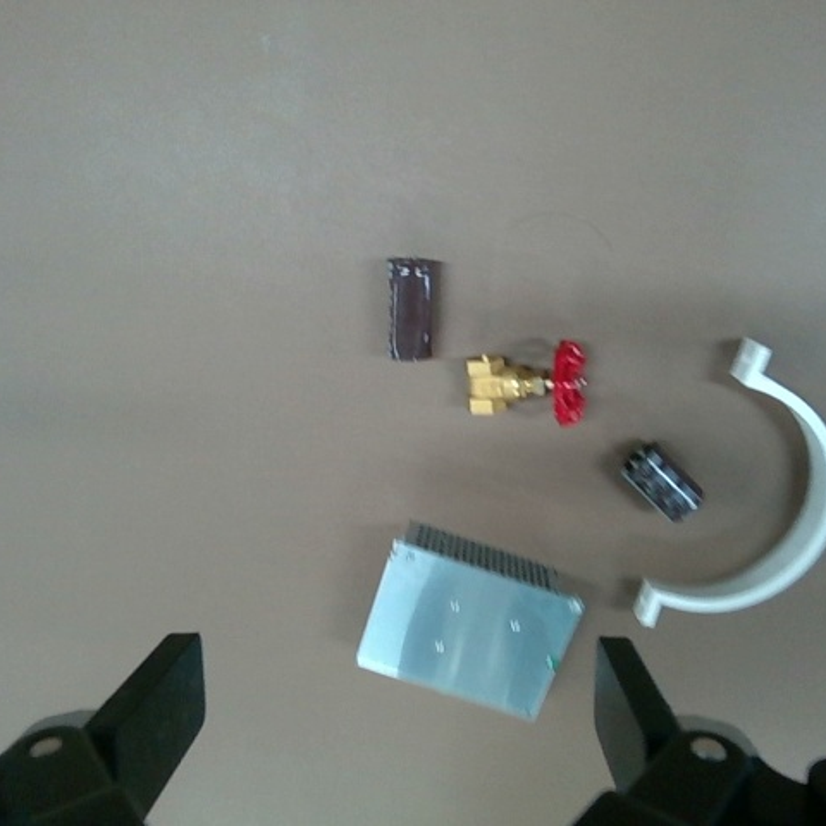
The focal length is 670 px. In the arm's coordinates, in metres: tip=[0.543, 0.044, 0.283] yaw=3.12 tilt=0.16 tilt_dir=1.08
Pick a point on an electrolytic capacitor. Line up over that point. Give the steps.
Electrolytic capacitor: at (661, 480)
Going straight down, the gripper lands at: (455, 416)
Error right in the picture ≈ 0.130 m
Error up in the picture ≈ -0.036 m
Picture right, in the arm's axes = (cos(yaw), sin(yaw)) = (cos(3.12), sin(3.12)) = (-1.000, 0.022)
Picture up, in the arm's axes = (-sin(yaw), cos(yaw)) = (-0.022, -1.000)
Move = error right * picture right + error up * picture up = 0.130 * (-1.000, 0.022) + (-0.036) * (-0.022, -1.000) = (-0.129, 0.039) m
Target = tip + move = (0.543, 0.044) + (-0.129, 0.039) = (0.414, 0.083) m
Distance to move = sqrt((-0.129)^2 + 0.039^2) = 0.135 m
Lined up before moving (within 0.02 m)? 0.135 >= 0.02, so no
